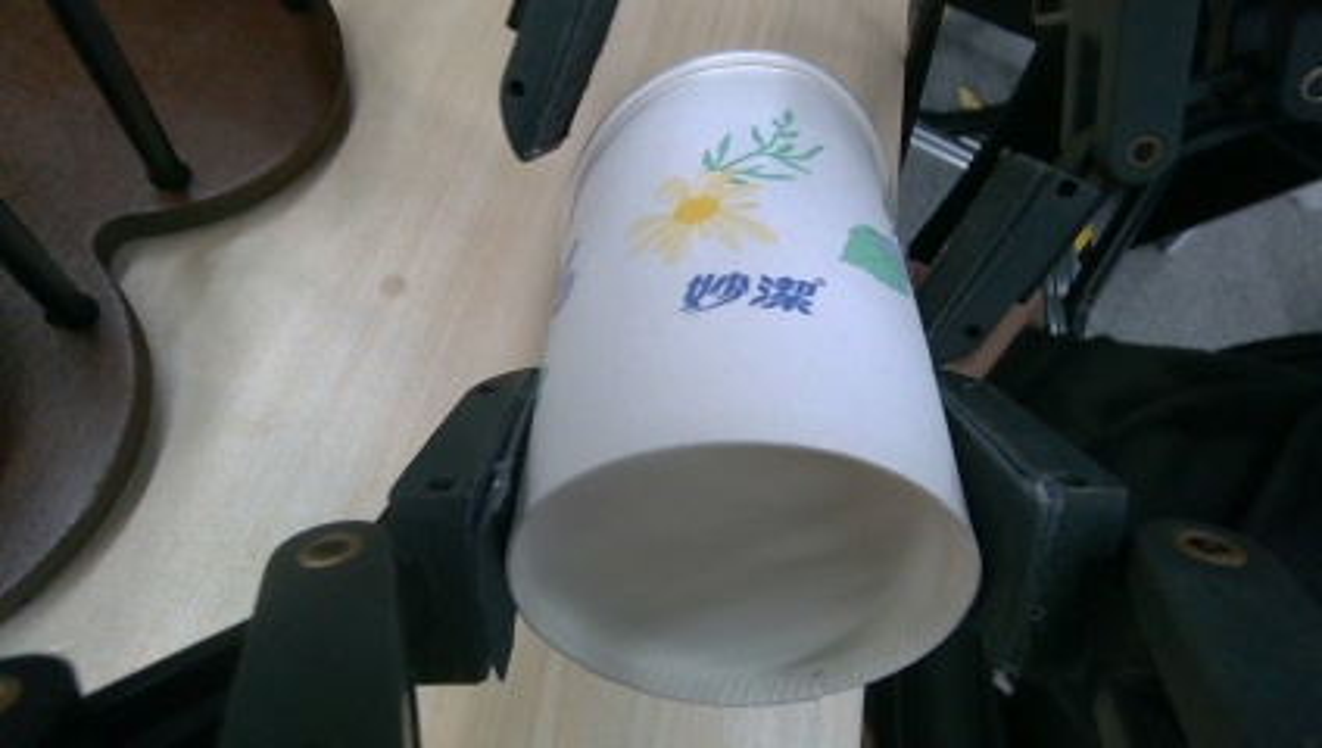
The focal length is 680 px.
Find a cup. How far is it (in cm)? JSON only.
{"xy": [743, 388], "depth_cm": 6.2}
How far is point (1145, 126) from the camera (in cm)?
10.2
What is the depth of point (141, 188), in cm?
15.1
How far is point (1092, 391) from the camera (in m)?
0.29
